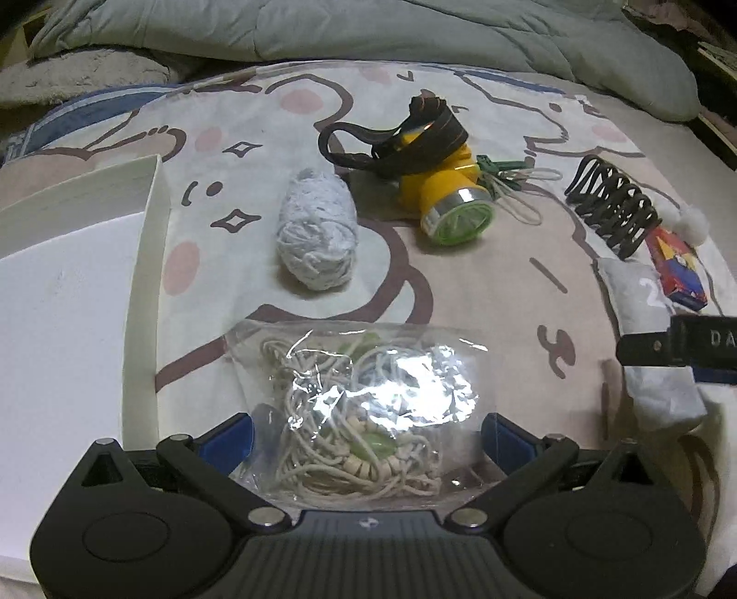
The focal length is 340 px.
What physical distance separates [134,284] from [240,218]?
11.0cm

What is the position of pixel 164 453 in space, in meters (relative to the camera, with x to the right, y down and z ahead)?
(-0.057, 0.033, 0.080)

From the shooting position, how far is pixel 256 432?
13.7 cm

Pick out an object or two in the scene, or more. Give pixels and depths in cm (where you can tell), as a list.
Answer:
- white box [143, 277]: 16.0 cm
- clear bag [364, 410]

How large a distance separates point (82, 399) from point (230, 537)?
0.17m

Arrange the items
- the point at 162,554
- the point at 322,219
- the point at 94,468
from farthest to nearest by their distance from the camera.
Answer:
the point at 322,219 > the point at 94,468 > the point at 162,554

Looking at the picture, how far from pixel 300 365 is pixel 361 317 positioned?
0.06 m

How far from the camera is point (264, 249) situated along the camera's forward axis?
214 mm

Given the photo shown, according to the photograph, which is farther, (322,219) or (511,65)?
(511,65)

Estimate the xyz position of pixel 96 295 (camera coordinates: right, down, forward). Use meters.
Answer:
(-0.188, -0.029, 0.183)

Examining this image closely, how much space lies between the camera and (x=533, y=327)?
19.6 centimetres

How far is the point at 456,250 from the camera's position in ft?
0.73

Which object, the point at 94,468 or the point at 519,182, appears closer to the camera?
the point at 94,468

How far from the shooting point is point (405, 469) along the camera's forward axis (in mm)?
128

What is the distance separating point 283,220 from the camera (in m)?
0.18

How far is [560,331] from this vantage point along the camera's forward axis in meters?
0.20

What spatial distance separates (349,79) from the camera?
319 mm

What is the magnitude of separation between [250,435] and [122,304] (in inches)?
5.49
